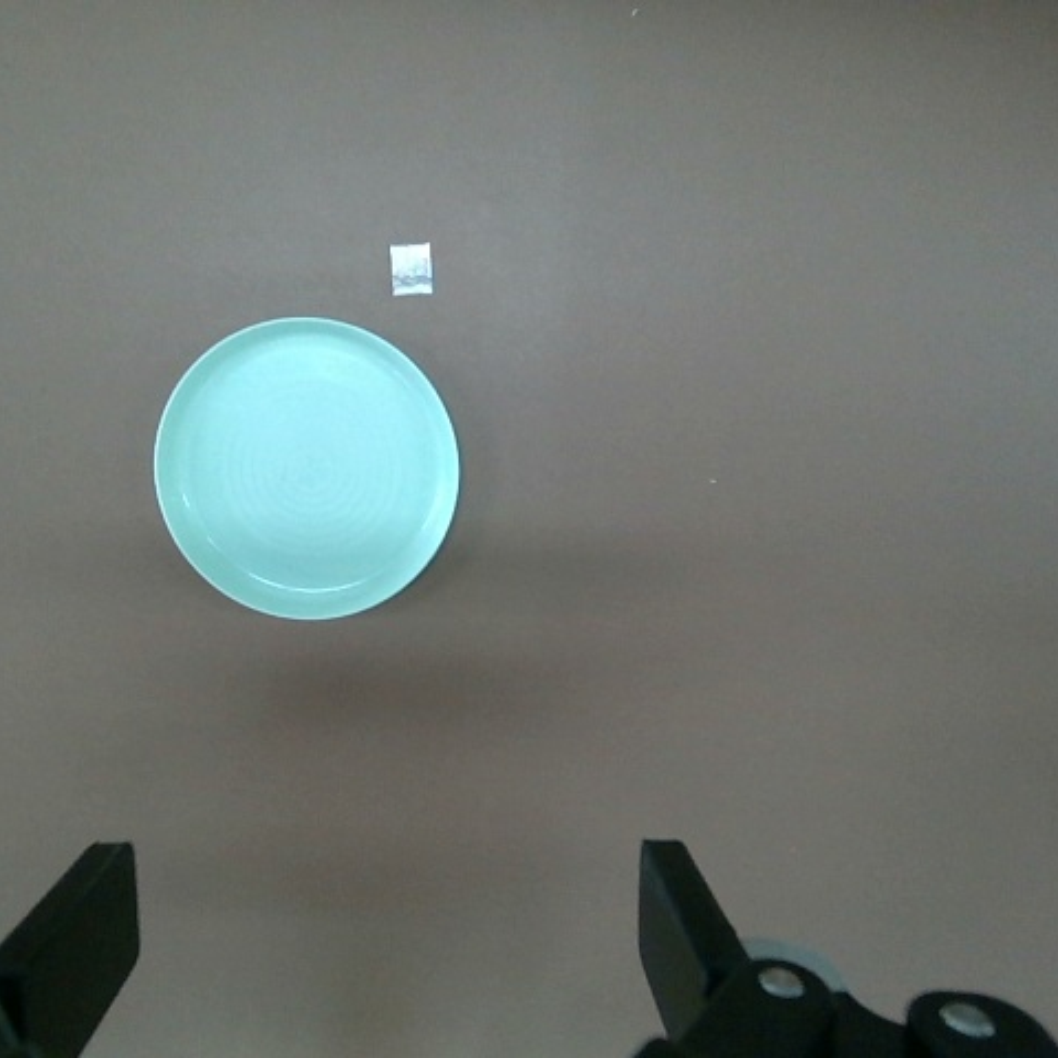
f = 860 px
depth of the small white scrap at (408, 258)
Tell me briefly.
Answer: The distance from the camera to the small white scrap at (408, 258) is 512 millimetres.
Can I get the width of the green plate? Tell me briefly.
Answer: The width of the green plate is 183 millimetres.
